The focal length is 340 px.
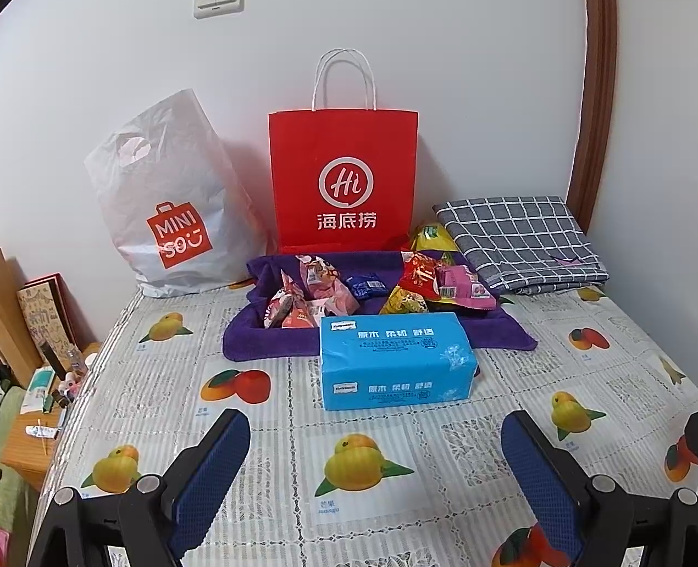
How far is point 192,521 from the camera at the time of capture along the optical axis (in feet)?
0.20

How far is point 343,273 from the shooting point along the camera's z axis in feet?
1.83

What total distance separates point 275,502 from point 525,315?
42.9cm

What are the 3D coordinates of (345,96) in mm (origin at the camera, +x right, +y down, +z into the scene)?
(-12, -337, 544)

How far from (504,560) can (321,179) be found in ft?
1.72

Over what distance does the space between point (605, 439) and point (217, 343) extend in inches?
18.97

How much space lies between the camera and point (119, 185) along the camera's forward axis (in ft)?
1.31

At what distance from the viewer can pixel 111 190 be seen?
40.5cm

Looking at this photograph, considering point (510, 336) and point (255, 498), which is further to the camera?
point (510, 336)

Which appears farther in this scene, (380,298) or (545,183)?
(545,183)

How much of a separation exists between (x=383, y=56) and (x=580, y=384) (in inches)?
24.03

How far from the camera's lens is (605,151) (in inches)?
22.91

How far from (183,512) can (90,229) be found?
29.25 inches

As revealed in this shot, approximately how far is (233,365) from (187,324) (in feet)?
0.42

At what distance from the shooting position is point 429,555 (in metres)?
0.19

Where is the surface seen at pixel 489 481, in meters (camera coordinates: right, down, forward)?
(0.121, 0.170, 0.239)

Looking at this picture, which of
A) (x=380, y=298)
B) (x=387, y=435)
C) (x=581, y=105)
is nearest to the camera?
(x=387, y=435)

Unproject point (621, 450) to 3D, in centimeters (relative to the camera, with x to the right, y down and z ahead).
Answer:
(29.1, 17.1, 24.0)

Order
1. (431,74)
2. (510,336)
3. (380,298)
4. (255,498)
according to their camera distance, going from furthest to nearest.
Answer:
1. (431,74)
2. (380,298)
3. (510,336)
4. (255,498)

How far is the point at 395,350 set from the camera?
0.32m

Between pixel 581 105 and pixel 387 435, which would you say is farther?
pixel 581 105

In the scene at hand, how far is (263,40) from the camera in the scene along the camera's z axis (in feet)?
1.53

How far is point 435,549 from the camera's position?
193mm
